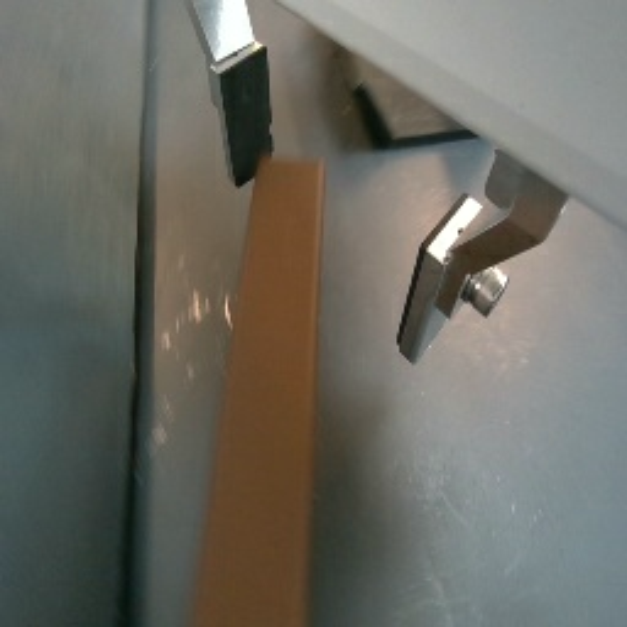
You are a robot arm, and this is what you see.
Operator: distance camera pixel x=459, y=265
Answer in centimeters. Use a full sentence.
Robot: From the lens, pixel x=459, y=265 is about 11 cm away.
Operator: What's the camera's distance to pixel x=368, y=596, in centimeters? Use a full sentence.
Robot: From where the picture was taken, pixel x=368, y=596 is about 13 cm away.
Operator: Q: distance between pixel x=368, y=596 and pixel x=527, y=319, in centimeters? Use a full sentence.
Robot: Between pixel x=368, y=596 and pixel x=527, y=319, the distance is 12 cm.
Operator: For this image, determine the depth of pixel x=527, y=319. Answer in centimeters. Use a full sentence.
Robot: In camera coordinates, pixel x=527, y=319 has a depth of 19 cm.
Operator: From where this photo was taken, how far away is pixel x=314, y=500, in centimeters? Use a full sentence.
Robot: From the viewpoint of this photo, pixel x=314, y=500 is 15 cm away.
